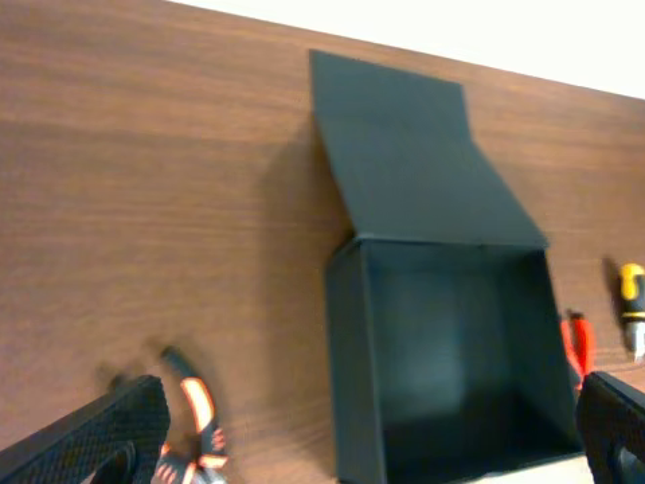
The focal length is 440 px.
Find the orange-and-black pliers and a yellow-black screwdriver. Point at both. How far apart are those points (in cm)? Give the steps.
Orange-and-black pliers: at (575, 324), depth ≈ 50.8 cm
Yellow-black screwdriver: at (634, 308), depth ≈ 53.8 cm
Offset across the image ≈ 8.9 cm
Depth offset = 53.8 - 50.8 = 3.0 cm
Total distance = sqrt(offset across the image^2 + depth offset^2) = sqrt(8.9^2 + 3.0^2) = 9.4 cm
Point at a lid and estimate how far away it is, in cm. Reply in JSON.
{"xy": [425, 194], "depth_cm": 40.4}
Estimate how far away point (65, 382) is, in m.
0.296
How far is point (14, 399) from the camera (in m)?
0.282
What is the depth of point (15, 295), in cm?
30.0
